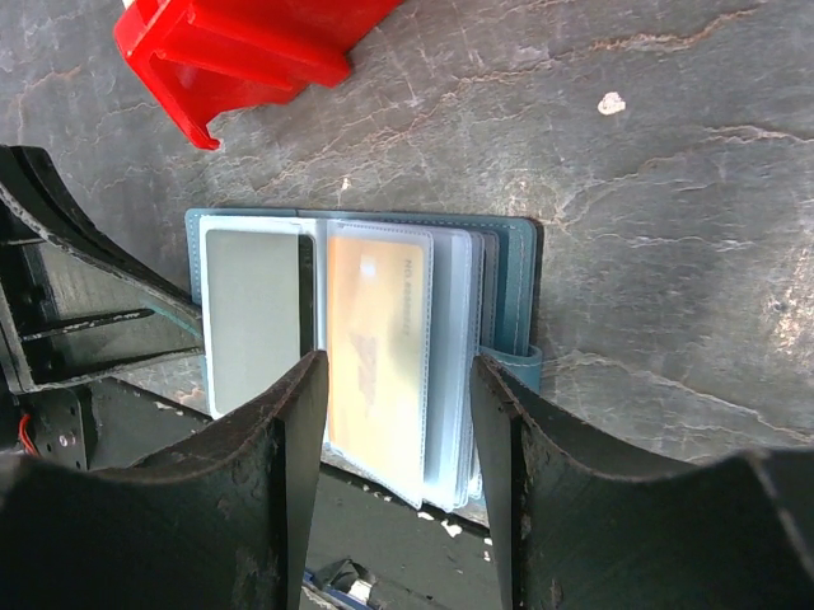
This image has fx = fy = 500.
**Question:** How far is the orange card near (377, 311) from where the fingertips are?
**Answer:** 3.3 cm

